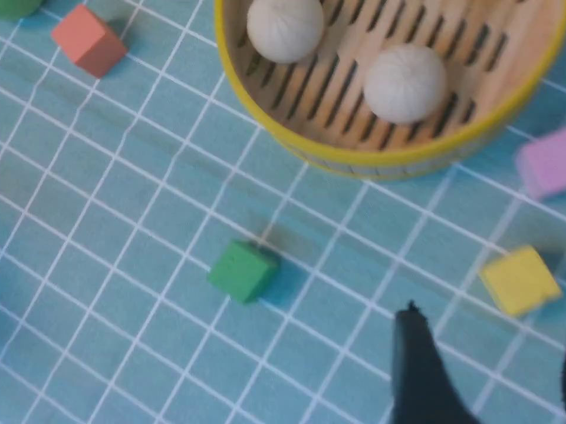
Wider than 3 cm? I mean the off-white bun. (yes/no)
Answer: Yes.
what depth is the basket at
Measure in cm. Just the number.
Answer: 32.7
The basket near [369, 156] to the off-white bun near [405, 82], how far (cm)? Just the number.
Answer: 4.9
please estimate depth for the off-white bun
Measure in cm. Just the number.
Answer: 32.4
